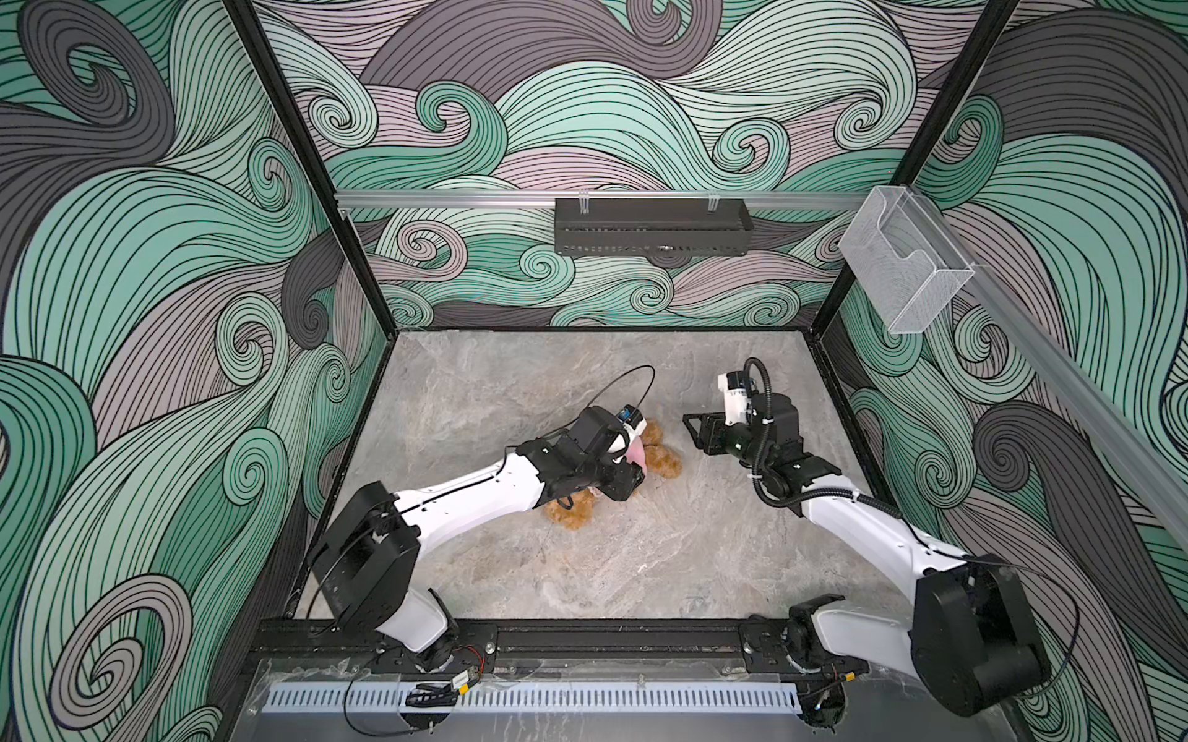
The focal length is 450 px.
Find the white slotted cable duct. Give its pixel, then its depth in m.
(780, 697), 0.708 m
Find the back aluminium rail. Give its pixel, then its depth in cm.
(341, 198), 96.0 cm
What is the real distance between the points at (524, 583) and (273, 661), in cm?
41.6
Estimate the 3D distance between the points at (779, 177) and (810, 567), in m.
0.782
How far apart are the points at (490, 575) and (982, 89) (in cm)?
121.5
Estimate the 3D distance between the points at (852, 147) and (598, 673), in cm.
108.0
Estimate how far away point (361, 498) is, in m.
0.453
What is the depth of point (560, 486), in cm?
59.6
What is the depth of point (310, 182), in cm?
91.9
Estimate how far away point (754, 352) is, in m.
1.191
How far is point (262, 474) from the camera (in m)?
0.788
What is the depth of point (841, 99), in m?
0.838
